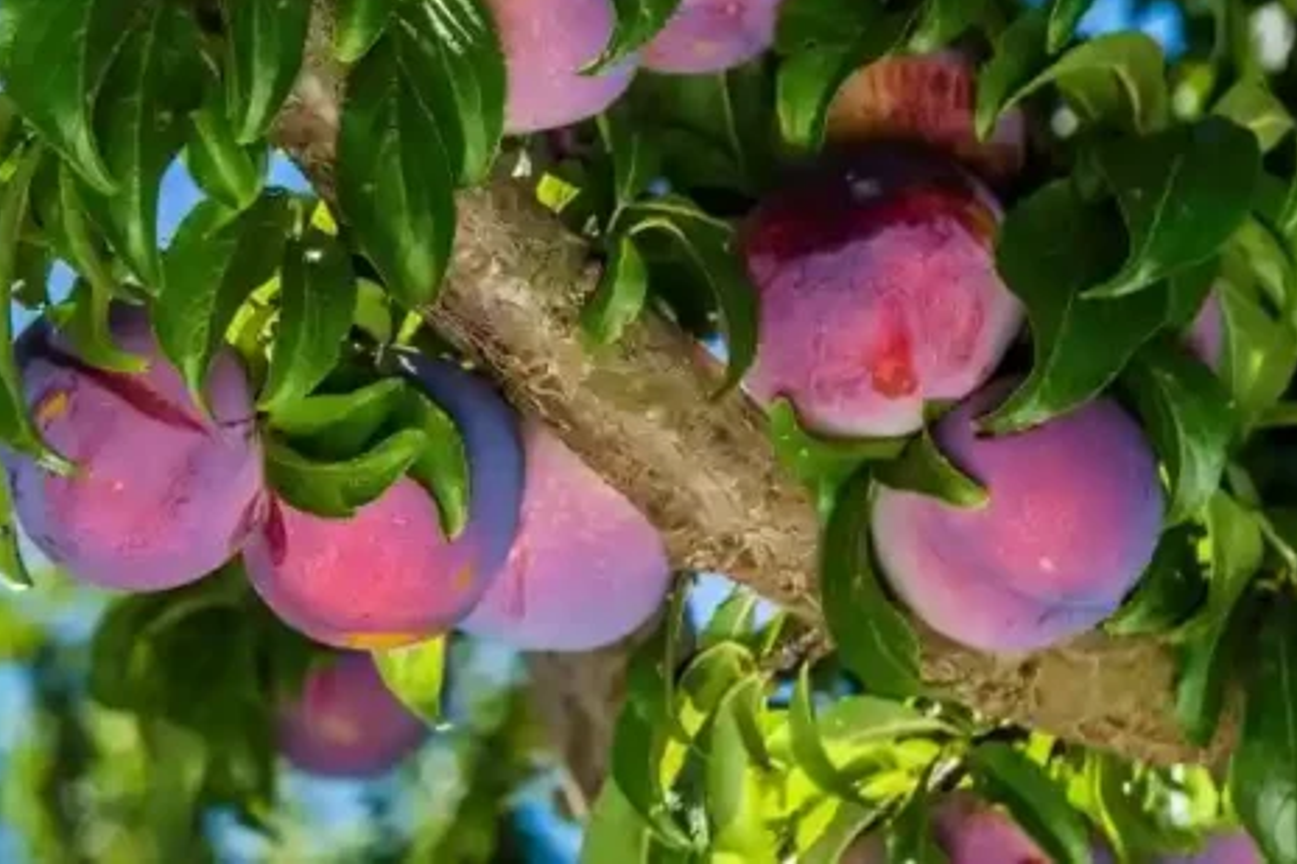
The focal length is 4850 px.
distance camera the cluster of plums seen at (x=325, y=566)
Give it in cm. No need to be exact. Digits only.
87

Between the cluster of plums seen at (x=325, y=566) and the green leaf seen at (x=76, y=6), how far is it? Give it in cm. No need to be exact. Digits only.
16

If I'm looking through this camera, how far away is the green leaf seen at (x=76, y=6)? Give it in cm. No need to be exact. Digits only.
76

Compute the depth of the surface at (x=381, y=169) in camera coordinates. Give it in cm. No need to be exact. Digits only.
78

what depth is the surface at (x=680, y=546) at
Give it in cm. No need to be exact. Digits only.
90

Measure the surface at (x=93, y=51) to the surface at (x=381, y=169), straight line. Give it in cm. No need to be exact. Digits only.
6

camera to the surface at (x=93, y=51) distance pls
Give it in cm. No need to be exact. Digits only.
76

